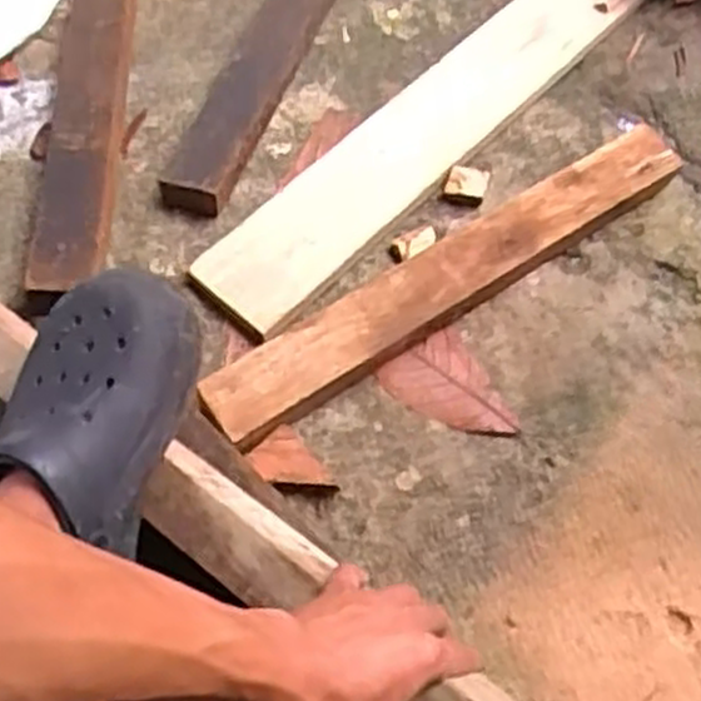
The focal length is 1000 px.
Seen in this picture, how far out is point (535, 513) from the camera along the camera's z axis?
816mm

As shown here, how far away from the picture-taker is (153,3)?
108.2cm

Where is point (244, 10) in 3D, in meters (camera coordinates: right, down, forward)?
(-0.117, -0.375, 1.076)

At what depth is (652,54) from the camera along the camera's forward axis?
106.2cm

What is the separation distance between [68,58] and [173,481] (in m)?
0.551

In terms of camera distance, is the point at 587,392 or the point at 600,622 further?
the point at 587,392

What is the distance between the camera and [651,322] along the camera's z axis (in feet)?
2.981

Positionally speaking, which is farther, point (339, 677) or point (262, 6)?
point (262, 6)

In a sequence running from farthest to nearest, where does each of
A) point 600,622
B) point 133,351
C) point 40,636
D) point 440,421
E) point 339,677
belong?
point 440,421 → point 600,622 → point 133,351 → point 339,677 → point 40,636

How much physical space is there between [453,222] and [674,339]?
0.229m

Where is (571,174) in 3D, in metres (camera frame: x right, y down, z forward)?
(0.210, -0.167, 0.928)

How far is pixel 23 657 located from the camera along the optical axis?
1.266ft

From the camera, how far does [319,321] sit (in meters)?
0.844

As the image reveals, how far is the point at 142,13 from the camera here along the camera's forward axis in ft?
3.480

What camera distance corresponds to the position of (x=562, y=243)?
902mm

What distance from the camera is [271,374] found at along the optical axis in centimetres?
81.9

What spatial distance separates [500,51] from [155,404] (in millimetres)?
598

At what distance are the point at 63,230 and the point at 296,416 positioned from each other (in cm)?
26.3

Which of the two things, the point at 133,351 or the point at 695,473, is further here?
the point at 695,473

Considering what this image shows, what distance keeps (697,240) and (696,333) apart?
102 mm

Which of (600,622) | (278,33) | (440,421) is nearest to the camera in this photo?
(600,622)

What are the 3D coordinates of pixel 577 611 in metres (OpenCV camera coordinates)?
(0.175, 0.199, 0.776)

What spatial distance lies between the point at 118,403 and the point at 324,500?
0.761 ft
